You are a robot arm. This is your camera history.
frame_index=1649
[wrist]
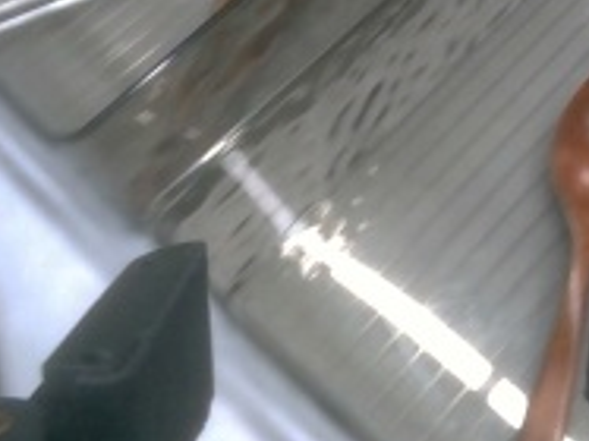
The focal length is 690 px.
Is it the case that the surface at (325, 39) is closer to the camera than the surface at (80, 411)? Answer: nope
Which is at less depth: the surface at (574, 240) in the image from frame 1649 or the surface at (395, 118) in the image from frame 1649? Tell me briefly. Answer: Looks like the surface at (574, 240) in the image from frame 1649.
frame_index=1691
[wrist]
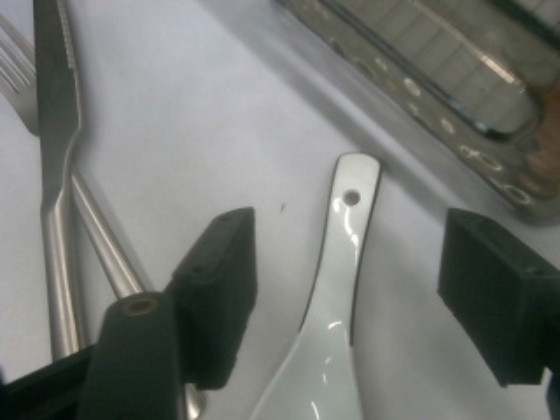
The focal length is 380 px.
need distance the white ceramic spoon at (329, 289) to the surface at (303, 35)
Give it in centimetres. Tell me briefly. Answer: I get 10.4cm.
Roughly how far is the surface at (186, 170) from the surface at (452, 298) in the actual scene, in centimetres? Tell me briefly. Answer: About 11.3cm.
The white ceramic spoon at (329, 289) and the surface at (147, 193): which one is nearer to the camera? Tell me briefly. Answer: Pretty sure it's the white ceramic spoon at (329, 289).
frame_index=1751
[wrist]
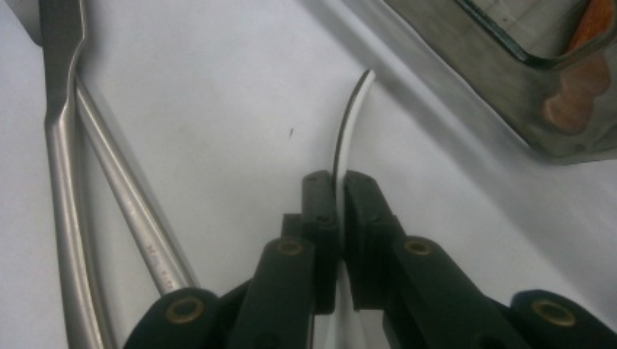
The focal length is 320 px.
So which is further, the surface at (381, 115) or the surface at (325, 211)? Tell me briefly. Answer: The farther one is the surface at (381, 115).
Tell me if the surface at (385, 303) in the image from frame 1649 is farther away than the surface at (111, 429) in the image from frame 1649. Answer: yep
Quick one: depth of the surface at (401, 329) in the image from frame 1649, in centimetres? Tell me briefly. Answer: Maybe 24.6cm.
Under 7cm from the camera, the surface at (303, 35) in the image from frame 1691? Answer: nope
